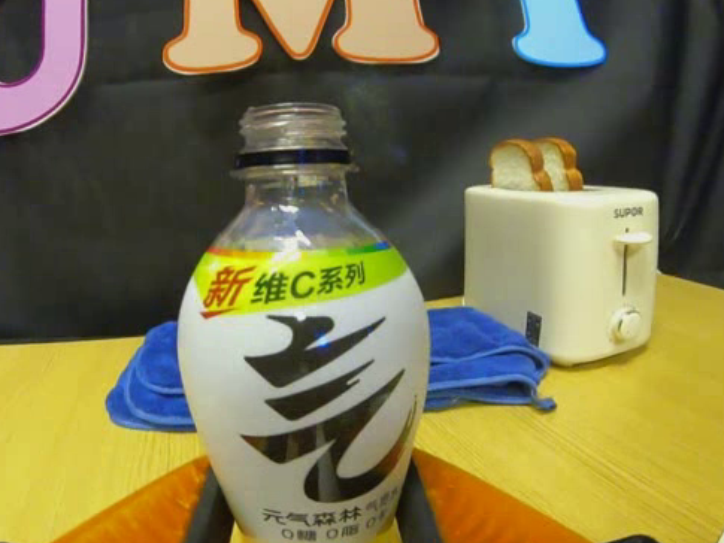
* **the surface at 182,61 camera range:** 50 centimetres
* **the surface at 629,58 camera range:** 62 centimetres
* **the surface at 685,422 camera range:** 27 centimetres
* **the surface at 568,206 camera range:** 35 centimetres
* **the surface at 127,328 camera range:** 57 centimetres
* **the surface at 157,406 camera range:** 31 centimetres
